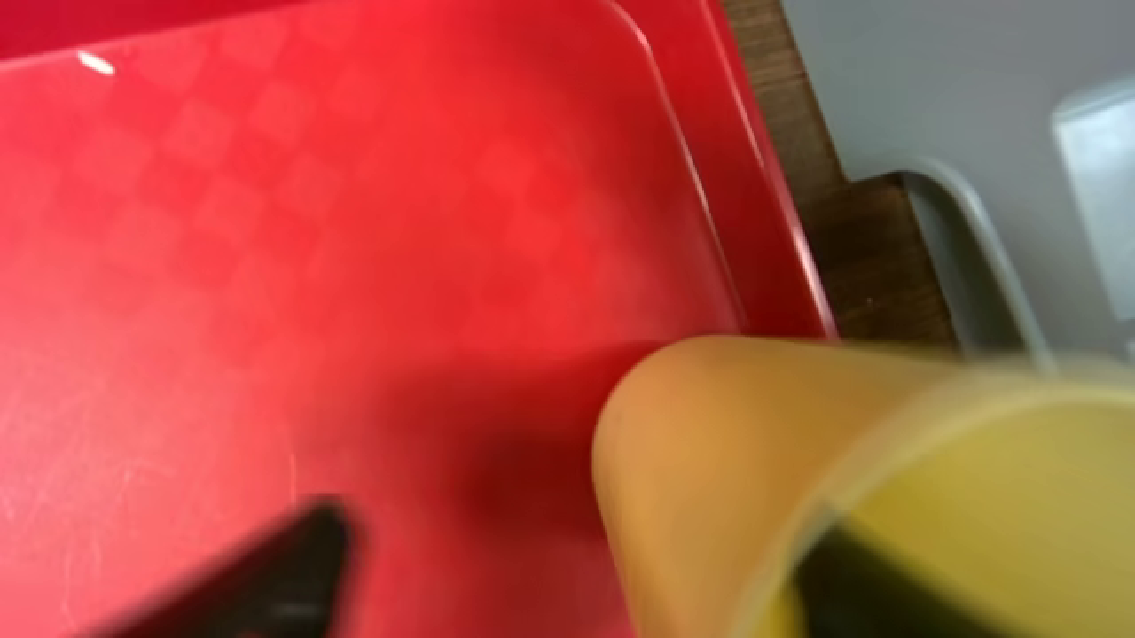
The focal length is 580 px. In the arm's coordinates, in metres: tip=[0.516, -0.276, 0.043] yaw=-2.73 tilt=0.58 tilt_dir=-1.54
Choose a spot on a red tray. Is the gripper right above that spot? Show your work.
Red tray: pixel (376, 211)
Going straight down, the gripper lands at: (519, 475)
Gap right in the picture ~ -0.035 m
Gap up in the picture ~ 0.061 m
Picture right, in the arm's axes = (cos(yaw), sin(yaw)) = (cos(-2.73), sin(-2.73)) = (-0.916, -0.400)
Picture up, in the arm's axes = (-sin(yaw), cos(yaw)) = (0.400, -0.916)
Move = gap right * picture right + gap up * picture up = -0.035 * (-0.916, -0.400) + 0.061 * (0.400, -0.916) = (0.056, -0.042) m
Goal = tip + move = (0.516, -0.276) + (0.056, -0.042) = (0.572, -0.318) m
Length of the move = sqrt(0.056**2 + (-0.042)**2) = 0.070 m
Lined up (within 0.02 m)? 0.070 >= 0.02, so no
